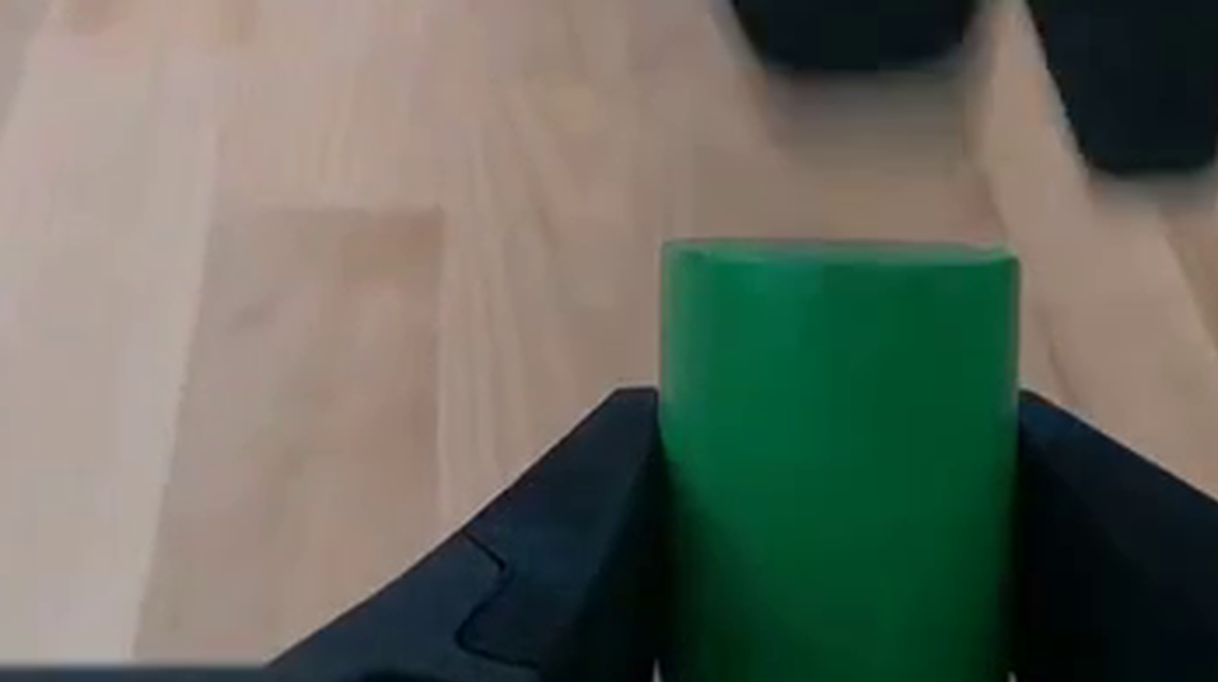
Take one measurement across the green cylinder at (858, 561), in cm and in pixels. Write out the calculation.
True size ≈ 2.5 cm
Edges: (672, 560), (1008, 563)
Size in pixels = sqrt((1008 - 672)^2 + (563 - 560)^2) = 336 px
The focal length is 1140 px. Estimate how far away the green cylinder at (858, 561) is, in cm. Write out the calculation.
Depth = focal length * true size / size in pixels = 1140 * 2.5 / 336 = 8.5 cm
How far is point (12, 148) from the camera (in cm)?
24.0
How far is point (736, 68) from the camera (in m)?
0.306
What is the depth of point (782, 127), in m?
0.296
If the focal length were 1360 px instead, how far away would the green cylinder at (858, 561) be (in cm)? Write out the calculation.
Depth = focal length * true size / size in pixels = 1360 * 2.5 / 336 = 10.1 cm
